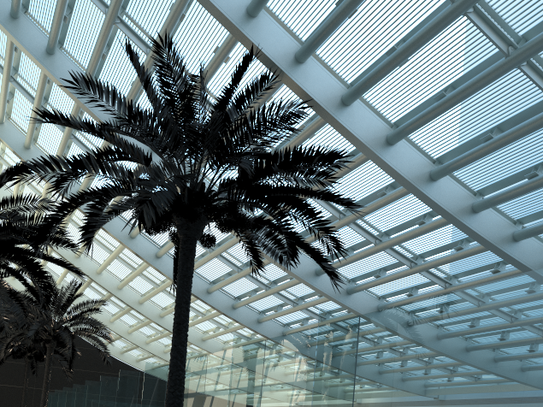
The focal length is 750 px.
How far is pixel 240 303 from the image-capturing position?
75.7 feet

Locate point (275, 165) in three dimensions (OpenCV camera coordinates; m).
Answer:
(0.06, -0.51, 10.93)

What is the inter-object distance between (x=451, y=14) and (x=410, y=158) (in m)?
3.15

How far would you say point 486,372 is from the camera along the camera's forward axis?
6.13 m

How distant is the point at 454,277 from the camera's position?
16306mm

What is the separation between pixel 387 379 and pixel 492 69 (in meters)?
4.71

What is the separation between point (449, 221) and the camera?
1300 centimetres

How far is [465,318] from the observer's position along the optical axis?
6579 millimetres

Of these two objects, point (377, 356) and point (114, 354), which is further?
point (114, 354)

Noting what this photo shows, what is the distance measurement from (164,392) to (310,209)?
617 centimetres

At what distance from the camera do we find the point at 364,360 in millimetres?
8073

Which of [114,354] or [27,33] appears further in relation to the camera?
[114,354]

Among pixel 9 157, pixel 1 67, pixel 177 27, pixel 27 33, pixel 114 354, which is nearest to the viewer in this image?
pixel 177 27

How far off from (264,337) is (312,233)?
8252 millimetres

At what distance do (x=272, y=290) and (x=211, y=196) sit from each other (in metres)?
10.2

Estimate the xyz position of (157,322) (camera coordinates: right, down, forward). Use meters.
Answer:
(-4.44, 4.54, 28.86)

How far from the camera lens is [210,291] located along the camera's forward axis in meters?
23.3

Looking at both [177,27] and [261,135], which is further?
[177,27]

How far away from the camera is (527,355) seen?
5728mm

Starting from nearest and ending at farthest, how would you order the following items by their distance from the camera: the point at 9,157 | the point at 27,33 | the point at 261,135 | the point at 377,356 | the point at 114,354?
1. the point at 377,356
2. the point at 261,135
3. the point at 27,33
4. the point at 9,157
5. the point at 114,354

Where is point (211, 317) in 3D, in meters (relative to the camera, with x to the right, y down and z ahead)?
(-2.09, 3.88, 25.81)

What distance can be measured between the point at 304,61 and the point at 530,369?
7624 millimetres

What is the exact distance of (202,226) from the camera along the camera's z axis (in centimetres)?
1149
